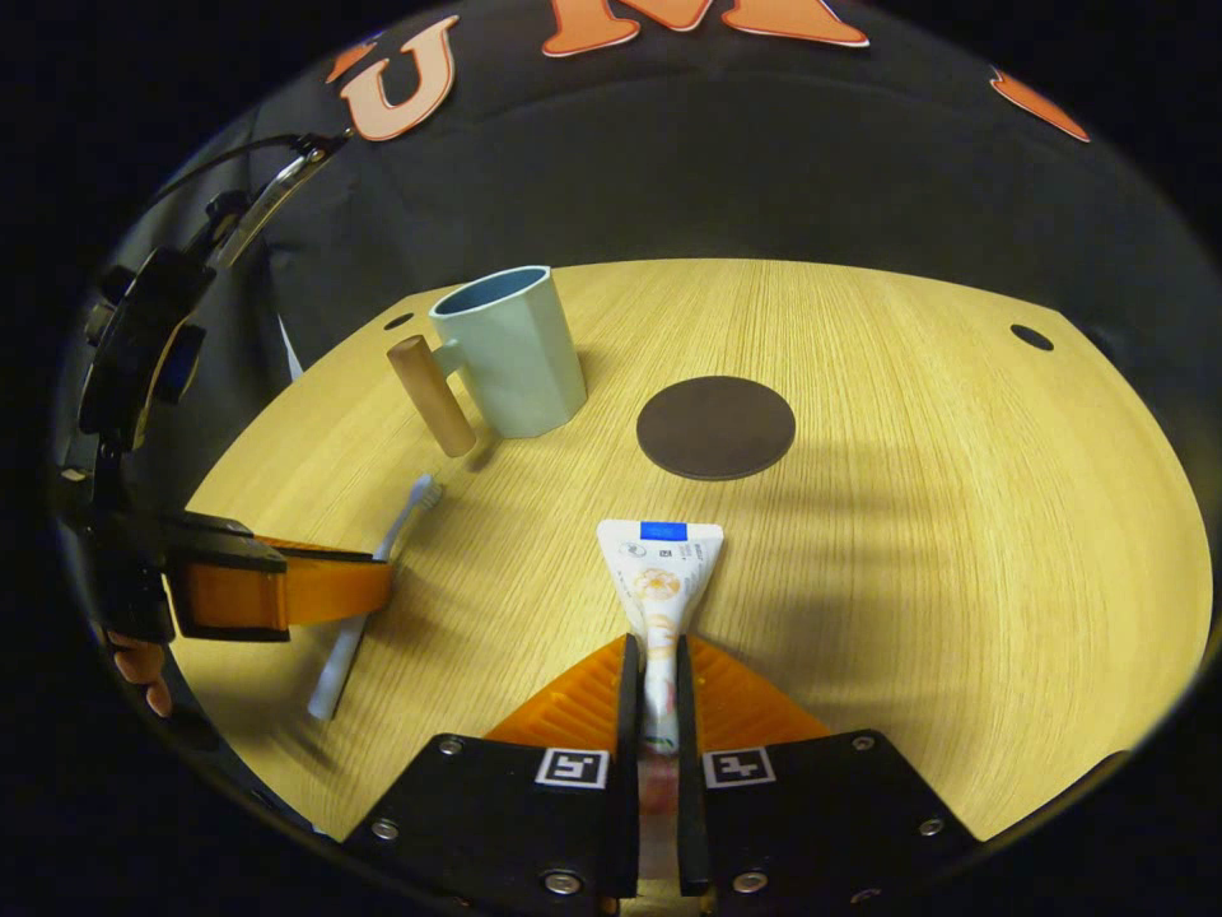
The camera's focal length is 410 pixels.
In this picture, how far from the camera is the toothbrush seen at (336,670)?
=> Roughly 13.5 cm.
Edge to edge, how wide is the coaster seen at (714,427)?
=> Roughly 8.9 cm.
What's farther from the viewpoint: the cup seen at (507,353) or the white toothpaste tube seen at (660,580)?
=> The cup.
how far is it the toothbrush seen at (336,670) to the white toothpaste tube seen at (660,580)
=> Roughly 17.8 cm.
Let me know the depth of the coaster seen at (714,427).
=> Roughly 22.3 cm.
